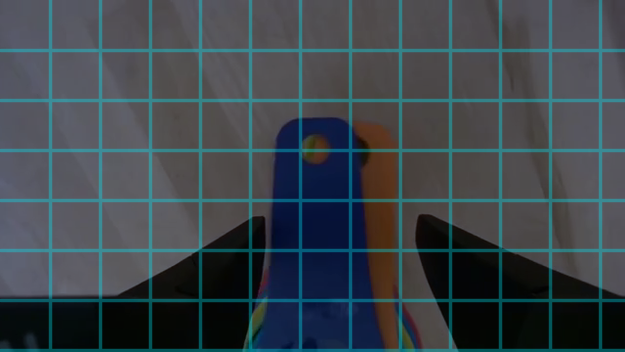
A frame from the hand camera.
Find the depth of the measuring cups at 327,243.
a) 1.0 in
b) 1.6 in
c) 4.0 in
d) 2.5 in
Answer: c
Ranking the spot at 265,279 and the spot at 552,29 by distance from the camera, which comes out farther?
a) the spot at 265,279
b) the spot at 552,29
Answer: b
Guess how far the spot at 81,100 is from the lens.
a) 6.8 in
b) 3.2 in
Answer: a
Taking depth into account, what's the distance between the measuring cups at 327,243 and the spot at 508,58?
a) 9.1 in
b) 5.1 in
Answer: b
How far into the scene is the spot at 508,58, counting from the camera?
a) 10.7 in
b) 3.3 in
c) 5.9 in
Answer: c
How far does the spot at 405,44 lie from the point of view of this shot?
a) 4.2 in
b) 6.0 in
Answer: b
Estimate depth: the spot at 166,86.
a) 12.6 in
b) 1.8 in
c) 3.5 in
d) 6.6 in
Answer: d
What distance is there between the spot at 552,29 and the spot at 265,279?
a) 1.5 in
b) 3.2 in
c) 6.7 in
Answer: c
